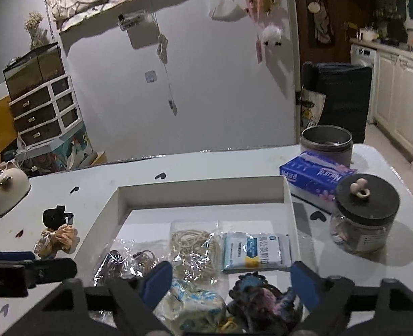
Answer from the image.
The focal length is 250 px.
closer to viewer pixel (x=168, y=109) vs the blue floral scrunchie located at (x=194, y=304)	blue floral scrunchie located at (x=194, y=304)
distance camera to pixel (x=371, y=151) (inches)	20.5
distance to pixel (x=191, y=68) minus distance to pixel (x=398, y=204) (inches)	34.3
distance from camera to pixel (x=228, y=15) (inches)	38.1
